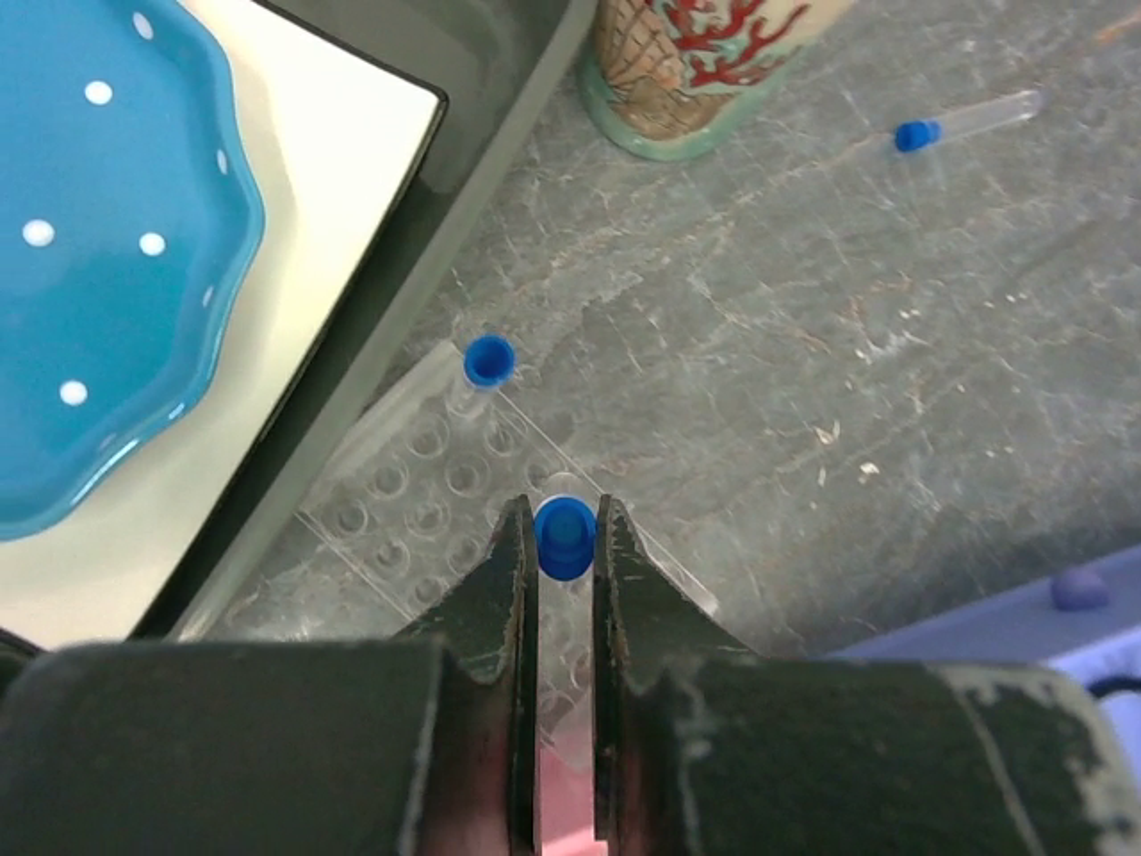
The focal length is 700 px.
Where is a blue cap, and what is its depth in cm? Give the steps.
Location: (489, 357)
Edge pixels: (489, 334), (489, 387)
Span in pixels = 387 - 334 = 53 px
Actual span ≈ 1.4 cm
Depth = focal length * actual span / span in pixels = 700 * 1.4 / 53 = 18.5 cm
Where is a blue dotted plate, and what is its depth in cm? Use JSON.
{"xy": [132, 214], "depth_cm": 20.4}
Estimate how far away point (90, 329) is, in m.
0.199
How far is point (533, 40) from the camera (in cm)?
28.0
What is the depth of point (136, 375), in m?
0.201
